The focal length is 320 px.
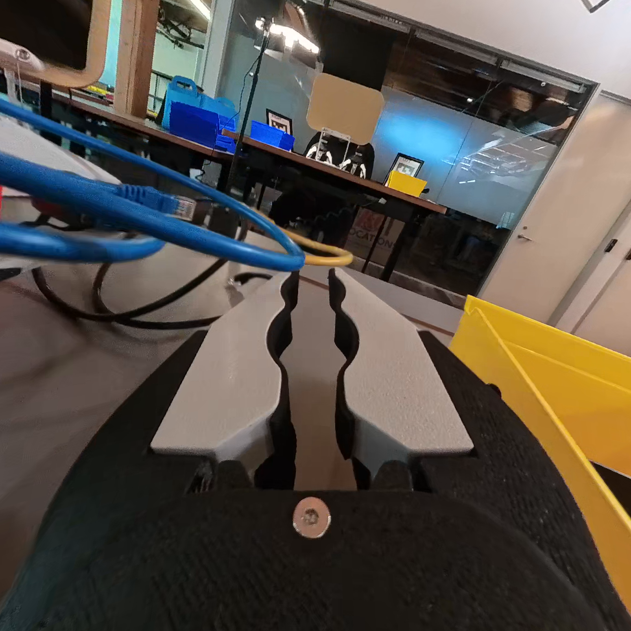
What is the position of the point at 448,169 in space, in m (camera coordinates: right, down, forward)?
(1.492, -1.654, 3.484)

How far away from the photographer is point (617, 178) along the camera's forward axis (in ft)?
10.69

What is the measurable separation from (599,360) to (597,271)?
14.629ft

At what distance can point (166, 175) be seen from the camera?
0.20 metres

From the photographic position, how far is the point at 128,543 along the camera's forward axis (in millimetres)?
49

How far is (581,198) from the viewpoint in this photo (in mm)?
3380

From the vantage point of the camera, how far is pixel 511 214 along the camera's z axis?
3.57 metres

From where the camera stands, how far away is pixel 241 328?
0.319 feet

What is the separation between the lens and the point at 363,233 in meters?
3.93

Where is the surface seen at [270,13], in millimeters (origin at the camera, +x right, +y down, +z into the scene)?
(-482, -3213, 3180)

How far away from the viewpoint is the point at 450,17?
289.9 centimetres

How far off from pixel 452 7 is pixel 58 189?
14.004 ft

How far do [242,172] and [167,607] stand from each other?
2060 mm

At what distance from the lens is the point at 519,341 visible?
10.98 inches

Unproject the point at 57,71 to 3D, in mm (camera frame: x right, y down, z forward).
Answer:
(-330, -313, 386)

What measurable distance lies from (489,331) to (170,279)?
1.026 feet

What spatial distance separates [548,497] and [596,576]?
11 millimetres

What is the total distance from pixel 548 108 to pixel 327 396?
432.3 centimetres
